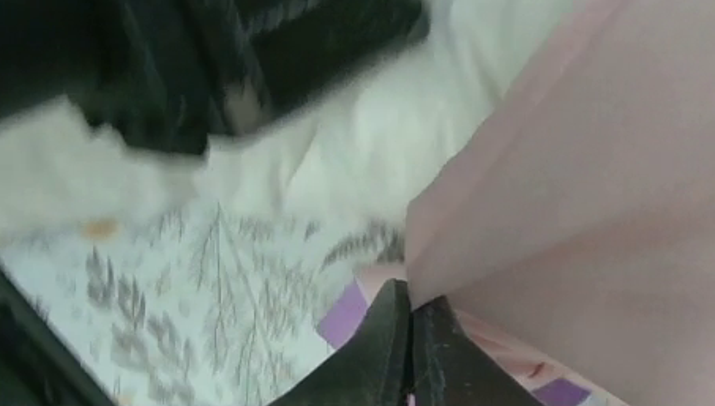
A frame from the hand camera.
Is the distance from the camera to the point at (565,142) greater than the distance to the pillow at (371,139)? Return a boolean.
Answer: False
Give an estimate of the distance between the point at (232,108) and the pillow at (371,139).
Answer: 82 mm.
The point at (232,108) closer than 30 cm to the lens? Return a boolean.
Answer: True
